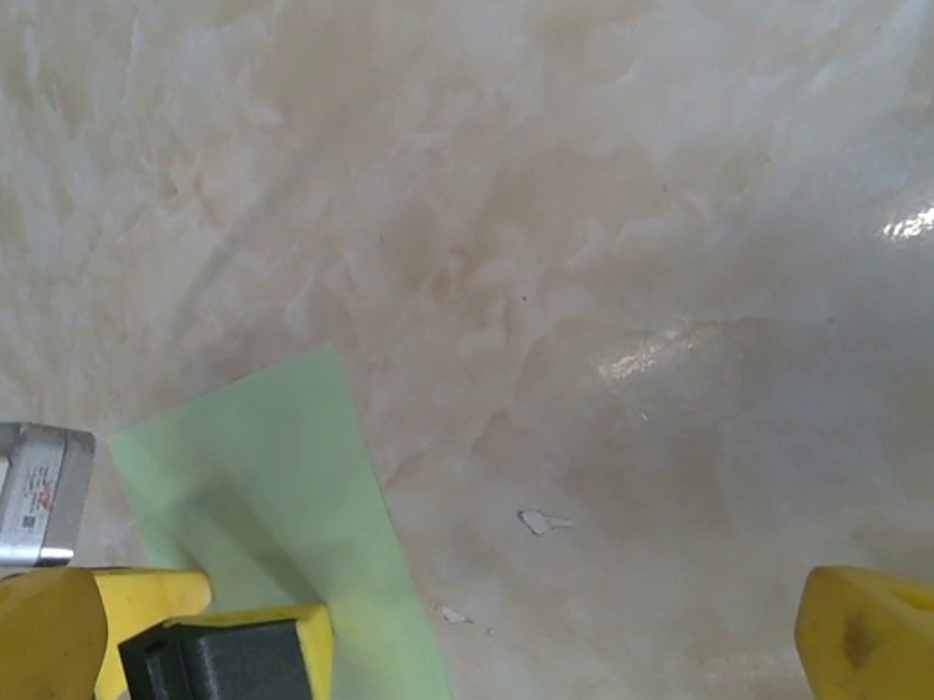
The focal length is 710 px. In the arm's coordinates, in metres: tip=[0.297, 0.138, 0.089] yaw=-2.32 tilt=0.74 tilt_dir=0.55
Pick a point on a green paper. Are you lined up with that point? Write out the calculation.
Green paper: pixel (250, 481)
Spot straight below the gripper: (696, 427)
Error right in the picture ≈ -0.171 m
Error up in the picture ≈ -0.069 m
Picture right, in the arm's axes = (cos(yaw), sin(yaw)) = (cos(-2.32), sin(-2.32)) = (-0.681, -0.732)
Picture up, in the arm's axes = (-sin(yaw), cos(yaw)) = (0.732, -0.681)
Move = error right * picture right + error up * picture up = -0.171 * (-0.681, -0.732) + (-0.069) * (0.732, -0.681) = (0.066, 0.172) m
Goal = tip + move = (0.297, 0.138) + (0.066, 0.172) = (0.363, 0.310) m
Distance to move = sqrt(0.066^2 + 0.172^2) = 0.184 m
Lined up (within 0.02 m)? 0.184 >= 0.02, so no
